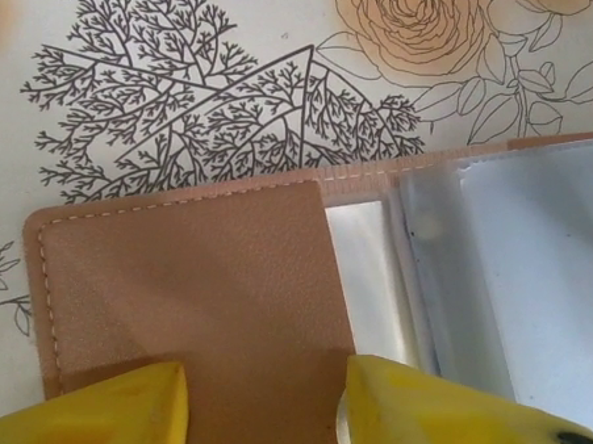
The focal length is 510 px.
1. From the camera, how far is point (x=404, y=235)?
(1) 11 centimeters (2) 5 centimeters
1
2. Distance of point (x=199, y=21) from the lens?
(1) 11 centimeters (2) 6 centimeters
1
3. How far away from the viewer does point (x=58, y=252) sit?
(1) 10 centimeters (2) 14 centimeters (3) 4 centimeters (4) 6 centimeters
1
